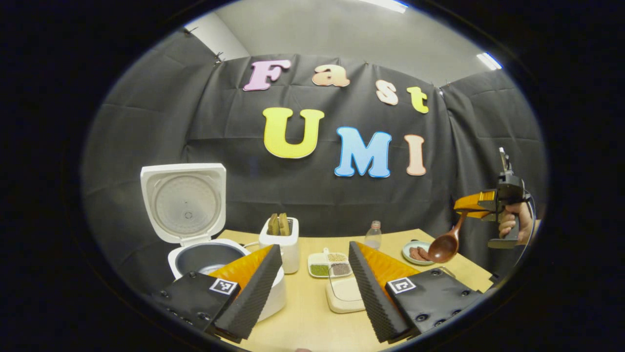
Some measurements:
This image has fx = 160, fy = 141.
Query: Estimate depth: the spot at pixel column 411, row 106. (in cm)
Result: Roughly 87.2 cm
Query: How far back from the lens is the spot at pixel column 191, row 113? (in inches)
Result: Roughly 27.5 in
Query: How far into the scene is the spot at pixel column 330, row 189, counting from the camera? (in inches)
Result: Roughly 35.3 in
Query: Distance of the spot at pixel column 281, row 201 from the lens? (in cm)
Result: Roughly 86.8 cm
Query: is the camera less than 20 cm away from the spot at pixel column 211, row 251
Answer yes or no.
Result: No
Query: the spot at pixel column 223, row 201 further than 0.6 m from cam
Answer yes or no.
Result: No
